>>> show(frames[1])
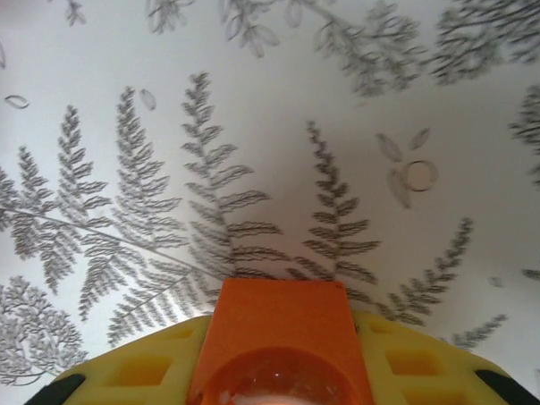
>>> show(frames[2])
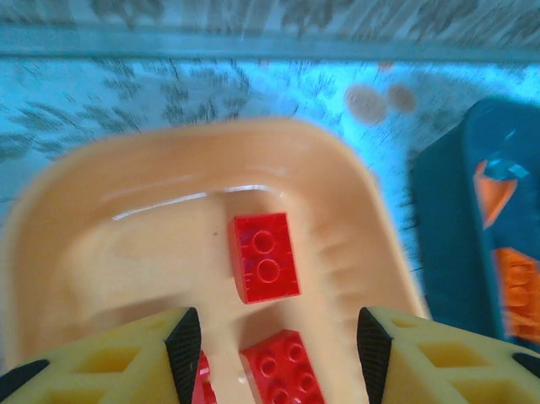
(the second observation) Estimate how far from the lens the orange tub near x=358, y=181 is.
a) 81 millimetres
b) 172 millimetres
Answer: b
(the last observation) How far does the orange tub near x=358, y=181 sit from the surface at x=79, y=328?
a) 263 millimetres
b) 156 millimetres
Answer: b
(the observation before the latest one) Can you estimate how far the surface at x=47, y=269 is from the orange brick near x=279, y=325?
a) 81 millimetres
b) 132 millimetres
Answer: a
